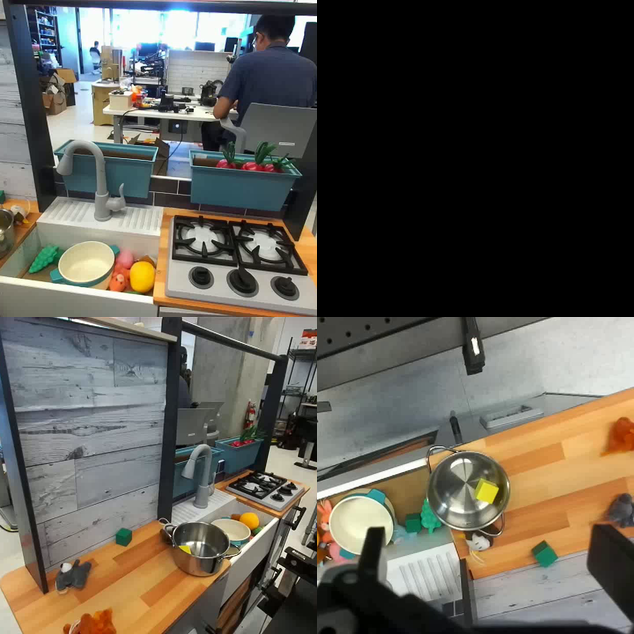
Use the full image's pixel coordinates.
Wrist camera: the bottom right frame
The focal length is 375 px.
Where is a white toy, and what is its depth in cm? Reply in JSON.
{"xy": [478, 541], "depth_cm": 67.1}
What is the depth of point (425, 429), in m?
1.255
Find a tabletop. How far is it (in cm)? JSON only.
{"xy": [567, 483], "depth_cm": 65.9}
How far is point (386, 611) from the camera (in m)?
0.090
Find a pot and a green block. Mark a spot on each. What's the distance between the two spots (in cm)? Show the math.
Pot: at (457, 495), depth ~ 66.2 cm
Green block: at (544, 553), depth ~ 68.6 cm
Difference in the image plane ~ 19.3 cm
Depth difference = 68.6 - 66.2 = 2.4 cm
Distance = sqrt(difference in the image plane**2 + depth difference**2) = sqrt(19.3**2 + 2.4**2) = 19.4 cm
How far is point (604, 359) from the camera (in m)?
1.159
